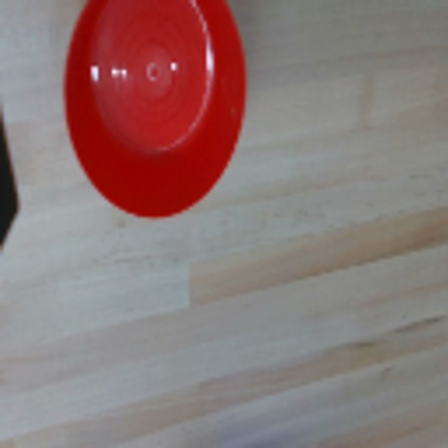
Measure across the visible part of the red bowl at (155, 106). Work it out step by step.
Actual span ≈ 11.9 cm
Edges: (68, 108), (243, 108)
Apparent span = 243 - 68 = 175 px
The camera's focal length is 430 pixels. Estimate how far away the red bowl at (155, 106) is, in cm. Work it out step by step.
Depth = focal length × actual span / apparent span = 430 × 11.9 / 175 = 29.2 cm
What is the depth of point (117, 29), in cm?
29.7
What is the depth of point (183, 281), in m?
0.387
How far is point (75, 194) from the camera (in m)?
0.332
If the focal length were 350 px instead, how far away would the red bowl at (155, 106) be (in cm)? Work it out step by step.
Depth = focal length × actual span / apparent span = 350 × 11.9 / 175 = 23.8 cm
